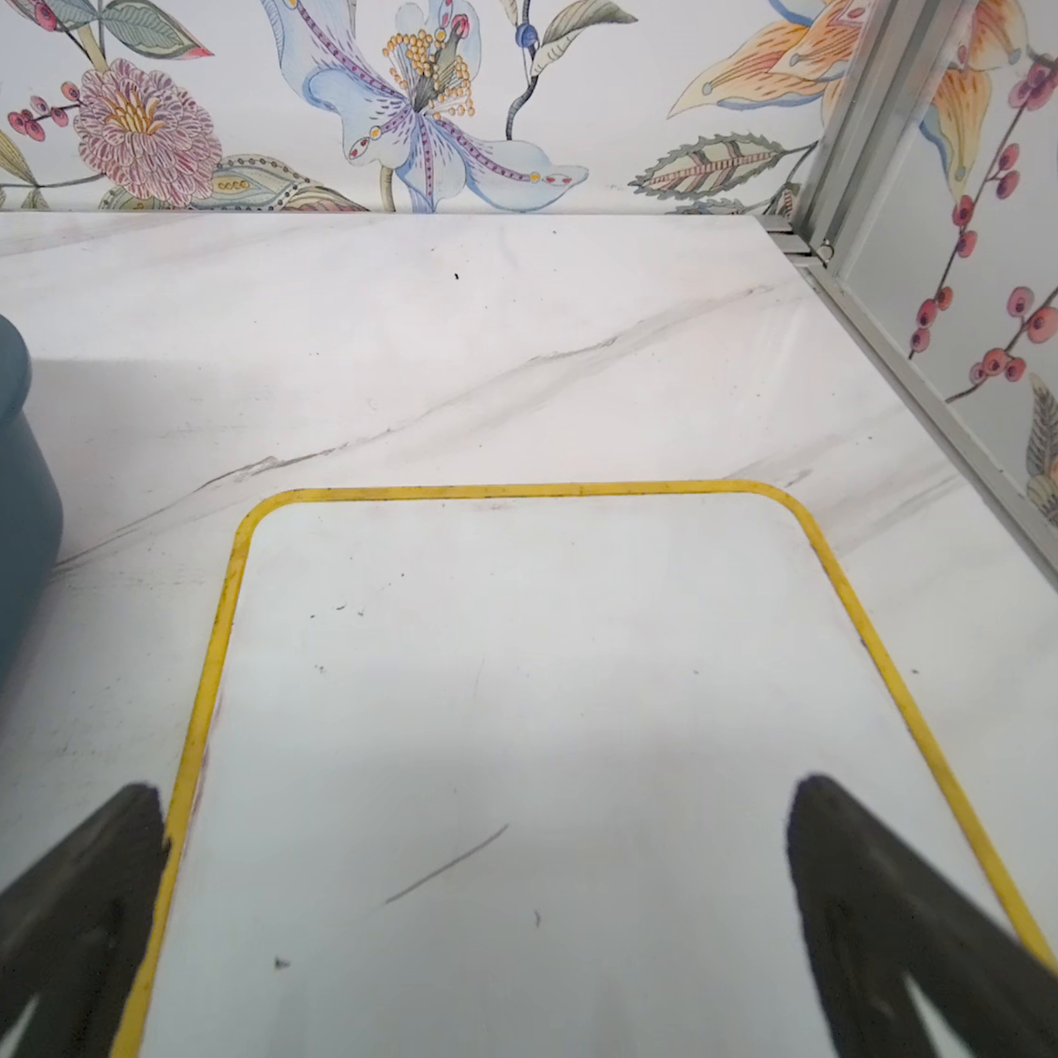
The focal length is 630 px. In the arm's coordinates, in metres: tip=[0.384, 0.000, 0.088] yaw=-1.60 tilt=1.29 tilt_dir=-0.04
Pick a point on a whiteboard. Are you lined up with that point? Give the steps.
Whiteboard: pixel (534, 698)
Going straight down, the gripper lands at: (461, 970)
Error right in the image: about 0.022 m
Error up in the image: about 0.066 m
Image right, in the arm's axes = (cos(yaw), sin(yaw)) = (cos(-1.60), sin(-1.60)) = (-0.029, -1.000)
Image up, in the arm's axes = (-sin(yaw), cos(yaw)) = (1.000, -0.029)
Move = error right * image right + error up * image up = 0.022 * (-0.029, -1.000) + 0.066 * (1.000, -0.029) = (0.065, -0.024) m
Goal = tip + move = (0.384, 0.000) + (0.065, -0.024) = (0.449, -0.024) m
Length of the move = sqrt(0.065^2 + (-0.024)^2) = 0.069 m
Lined up (within 0.02 m)? 0.069 >= 0.02, so no
